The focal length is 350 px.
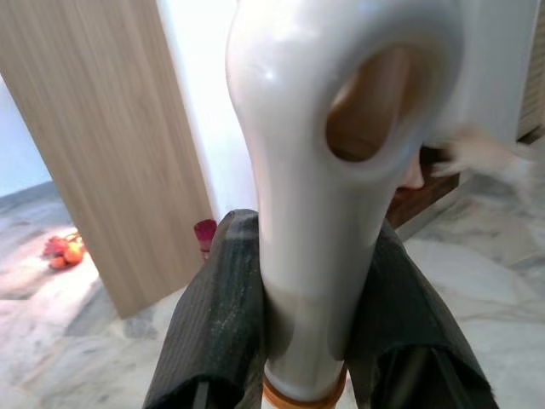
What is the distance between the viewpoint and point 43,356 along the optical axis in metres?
1.189

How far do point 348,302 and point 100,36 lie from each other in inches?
43.64

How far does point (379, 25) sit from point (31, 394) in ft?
4.583

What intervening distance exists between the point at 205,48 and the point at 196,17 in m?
0.072

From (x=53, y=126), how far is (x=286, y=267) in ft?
3.617

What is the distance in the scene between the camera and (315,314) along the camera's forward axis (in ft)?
0.219

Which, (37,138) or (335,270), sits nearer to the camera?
(335,270)

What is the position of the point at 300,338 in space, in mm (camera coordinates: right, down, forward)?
(5, 27, 69)

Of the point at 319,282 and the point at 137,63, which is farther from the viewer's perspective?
the point at 137,63

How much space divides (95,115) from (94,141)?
0.244ft

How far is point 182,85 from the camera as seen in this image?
3.550 ft

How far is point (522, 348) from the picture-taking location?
913 millimetres

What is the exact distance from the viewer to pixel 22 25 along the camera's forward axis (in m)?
0.854

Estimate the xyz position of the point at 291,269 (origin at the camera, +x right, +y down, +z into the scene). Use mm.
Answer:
(3, 11, 61)

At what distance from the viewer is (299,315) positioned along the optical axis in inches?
2.64

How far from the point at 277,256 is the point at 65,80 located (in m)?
1.093

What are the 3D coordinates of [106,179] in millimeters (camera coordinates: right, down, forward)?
(-529, -76, 1074)

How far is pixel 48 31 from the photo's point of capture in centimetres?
88.0

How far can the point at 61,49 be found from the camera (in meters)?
0.905

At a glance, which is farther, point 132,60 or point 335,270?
point 132,60

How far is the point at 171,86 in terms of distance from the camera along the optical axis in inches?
42.95
